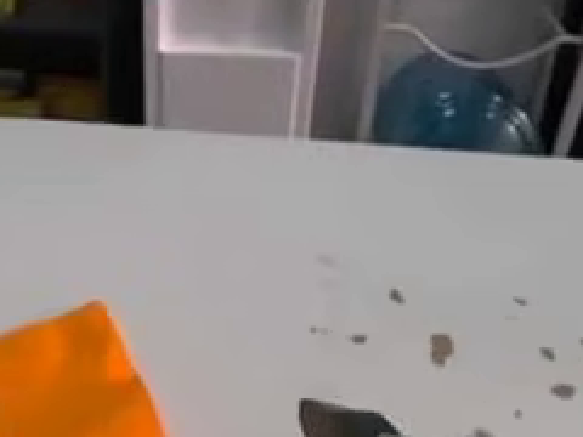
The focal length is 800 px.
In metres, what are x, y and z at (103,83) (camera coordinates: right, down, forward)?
(-0.371, -0.267, 1.535)

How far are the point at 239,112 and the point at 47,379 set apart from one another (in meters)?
1.207

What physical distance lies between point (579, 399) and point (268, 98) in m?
1.186

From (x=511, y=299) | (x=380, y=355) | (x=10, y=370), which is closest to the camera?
(x=10, y=370)

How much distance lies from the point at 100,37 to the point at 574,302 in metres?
1.293

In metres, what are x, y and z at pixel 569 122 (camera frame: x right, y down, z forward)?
(0.474, -0.169, 1.544)

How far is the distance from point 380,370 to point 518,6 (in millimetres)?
1576

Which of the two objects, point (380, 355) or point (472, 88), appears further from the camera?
point (472, 88)

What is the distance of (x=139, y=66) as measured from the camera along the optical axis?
157.9 cm

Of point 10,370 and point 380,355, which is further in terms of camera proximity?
point 380,355

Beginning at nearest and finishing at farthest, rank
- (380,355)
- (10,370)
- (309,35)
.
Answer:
(10,370) → (380,355) → (309,35)

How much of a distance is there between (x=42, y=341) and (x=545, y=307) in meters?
0.197

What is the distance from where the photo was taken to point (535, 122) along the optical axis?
1.673 metres

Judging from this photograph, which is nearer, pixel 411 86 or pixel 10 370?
pixel 10 370

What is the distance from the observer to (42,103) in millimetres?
1605

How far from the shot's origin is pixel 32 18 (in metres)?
1.479

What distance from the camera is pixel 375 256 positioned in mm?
358

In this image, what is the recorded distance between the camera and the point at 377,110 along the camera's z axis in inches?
62.69

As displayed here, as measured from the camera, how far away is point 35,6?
1.529 m

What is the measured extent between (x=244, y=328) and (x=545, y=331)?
11.3 cm

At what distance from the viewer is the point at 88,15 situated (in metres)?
1.522

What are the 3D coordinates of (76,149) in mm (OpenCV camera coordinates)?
(-115, -37, 413)

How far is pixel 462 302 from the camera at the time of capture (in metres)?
0.339
